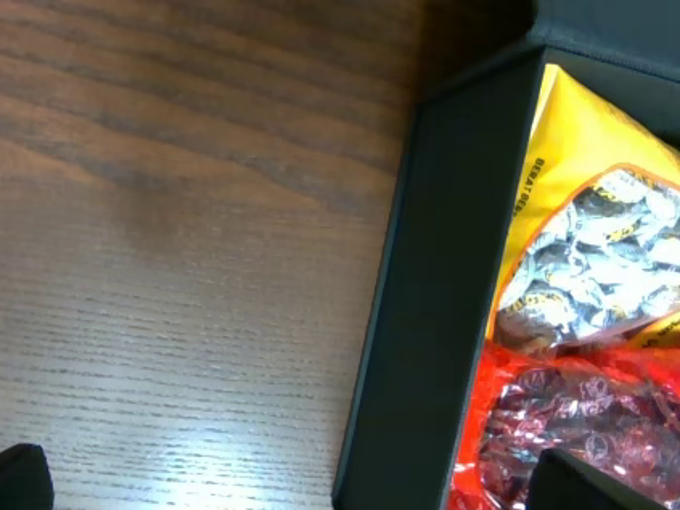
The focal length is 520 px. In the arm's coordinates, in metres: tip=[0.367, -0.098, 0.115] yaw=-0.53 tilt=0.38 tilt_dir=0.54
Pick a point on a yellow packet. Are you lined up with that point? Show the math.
Yellow packet: pixel (651, 240)
Going straight down, the gripper lands at: (226, 334)
Error right in the image ≈ 0.132 m
Error up in the image ≈ 0.041 m
Image right, in the arm's axes = (cos(yaw), sin(yaw)) = (cos(-0.53), sin(-0.53)) = (0.863, -0.506)
Image up, in the arm's axes = (-sin(yaw), cos(yaw)) = (0.506, 0.863)
Move = error right * image right + error up * image up = 0.132 * (0.863, -0.506) + 0.041 * (0.506, 0.863) = (0.135, -0.031) m
Goal = tip + move = (0.367, -0.098) + (0.135, -0.031) = (0.502, -0.129) m
Length of the move = sqrt(0.135^2 + (-0.031)^2) = 0.139 m
Lined up (within 0.02 m)? 0.139 >= 0.02, so no
